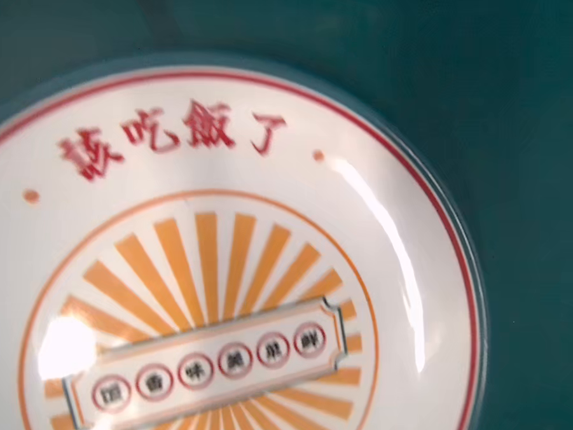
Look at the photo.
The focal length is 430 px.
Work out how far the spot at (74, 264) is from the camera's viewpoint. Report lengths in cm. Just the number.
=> 15.0
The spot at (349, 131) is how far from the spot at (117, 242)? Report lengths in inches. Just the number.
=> 3.3
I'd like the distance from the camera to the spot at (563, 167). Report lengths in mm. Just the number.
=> 174
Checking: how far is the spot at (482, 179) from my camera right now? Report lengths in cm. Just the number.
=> 17.1
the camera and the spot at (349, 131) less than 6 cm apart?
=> Nope.
